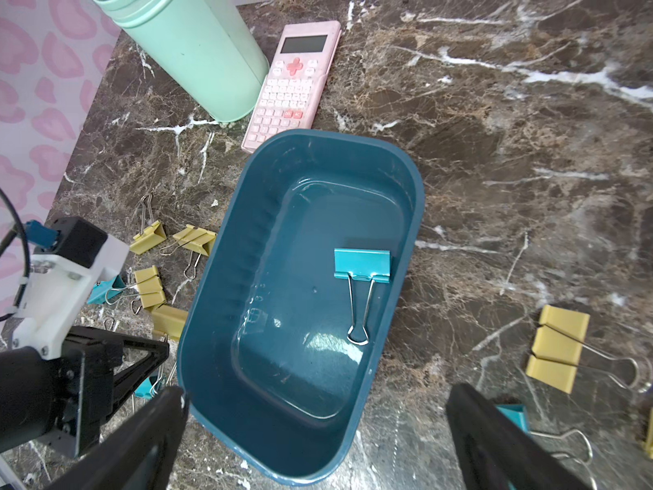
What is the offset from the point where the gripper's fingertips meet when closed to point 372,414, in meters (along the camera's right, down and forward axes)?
(0.043, 0.085, 0.144)

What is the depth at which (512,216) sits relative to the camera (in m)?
0.24

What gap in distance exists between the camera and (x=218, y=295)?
257mm

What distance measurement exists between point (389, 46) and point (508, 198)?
20.1 centimetres

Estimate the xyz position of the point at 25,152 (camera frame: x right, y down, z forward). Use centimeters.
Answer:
(-53.2, -15.3, 45.5)

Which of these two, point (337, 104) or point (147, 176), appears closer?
point (337, 104)

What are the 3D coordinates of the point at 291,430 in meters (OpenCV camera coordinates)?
(-0.031, 0.152, 0.239)

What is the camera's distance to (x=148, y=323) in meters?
0.34

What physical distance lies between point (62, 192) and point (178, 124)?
0.27 meters

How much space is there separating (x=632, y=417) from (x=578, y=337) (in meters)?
0.06

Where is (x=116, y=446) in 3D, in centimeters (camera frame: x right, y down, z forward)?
(-5.1, 4.6, 6.4)

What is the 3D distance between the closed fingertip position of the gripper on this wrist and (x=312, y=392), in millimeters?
177

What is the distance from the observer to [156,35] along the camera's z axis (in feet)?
0.82

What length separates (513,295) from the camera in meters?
0.23

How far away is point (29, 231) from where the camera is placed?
17.6cm

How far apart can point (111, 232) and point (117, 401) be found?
29.8cm

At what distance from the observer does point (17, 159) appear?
1.469ft

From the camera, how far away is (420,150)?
275mm

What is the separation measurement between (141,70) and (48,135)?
0.21 meters

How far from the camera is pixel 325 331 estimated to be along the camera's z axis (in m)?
0.26

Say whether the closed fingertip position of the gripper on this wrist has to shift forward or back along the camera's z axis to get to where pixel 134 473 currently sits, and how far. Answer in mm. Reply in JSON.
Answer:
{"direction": "back", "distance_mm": 27}

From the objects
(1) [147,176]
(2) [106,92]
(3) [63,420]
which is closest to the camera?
(3) [63,420]

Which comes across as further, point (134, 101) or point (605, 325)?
point (134, 101)

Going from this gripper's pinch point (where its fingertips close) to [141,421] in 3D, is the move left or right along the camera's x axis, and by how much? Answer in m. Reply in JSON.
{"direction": "left", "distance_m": 0.046}

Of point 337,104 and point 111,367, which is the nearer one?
point 111,367

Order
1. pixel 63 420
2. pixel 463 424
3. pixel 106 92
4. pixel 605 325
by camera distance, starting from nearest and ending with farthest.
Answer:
pixel 463 424, pixel 63 420, pixel 605 325, pixel 106 92

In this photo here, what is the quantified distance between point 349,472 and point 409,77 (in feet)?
1.17
